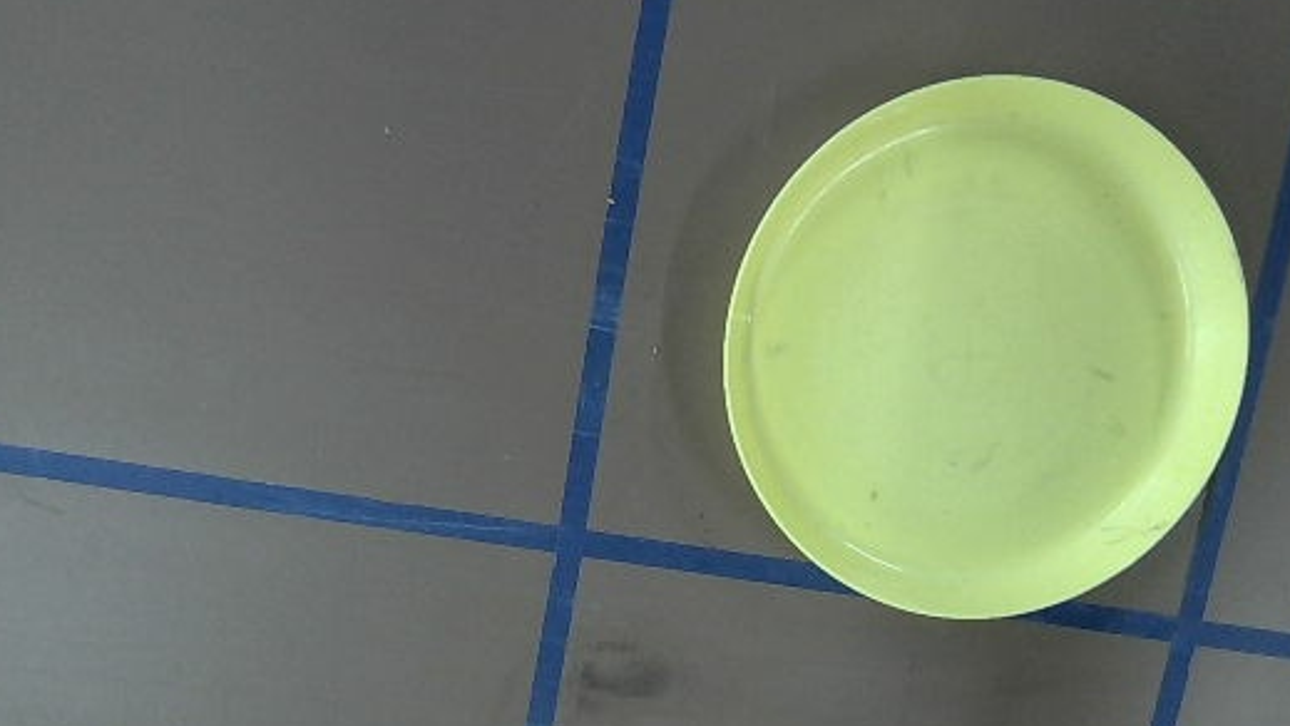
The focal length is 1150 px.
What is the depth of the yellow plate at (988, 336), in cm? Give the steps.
True size ≈ 18.5 cm
Edge pixels: (985, 78), (985, 615)
Apparent size = 615 - 78 = 537 px
Distance from the camera = focal length · true size / apparent size = 1150 · 18.5 / 537 = 39.6 cm
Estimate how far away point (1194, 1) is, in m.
0.40
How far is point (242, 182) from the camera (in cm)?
38.8
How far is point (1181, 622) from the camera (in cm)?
43.5
